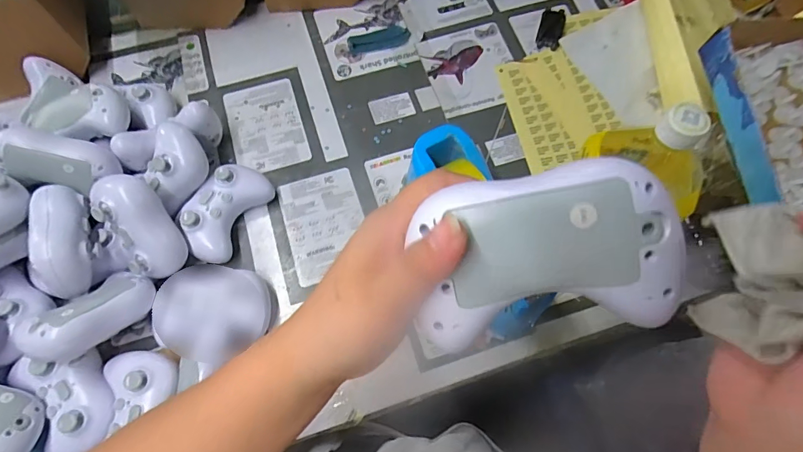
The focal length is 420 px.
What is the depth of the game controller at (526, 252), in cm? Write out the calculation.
Edges: (406, 245), (678, 211)
True size ~ 11.4 cm
Apparent size = sqrt((678 - 406)**2 + (245 - 211)**2) = 274 px
Depth = focal length * true size / apparent size = 420 * 11.4 / 274 = 17.5 cm
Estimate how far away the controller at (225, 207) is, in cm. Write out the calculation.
Edges: (255, 170), (194, 257)
True size ~ 11.9 cm
Apparent size = sqrt((255 - 194)**2 + (257 - 170)**2) = 106 px
Depth = focal length * true size / apparent size = 420 * 11.9 / 106 = 47.2 cm
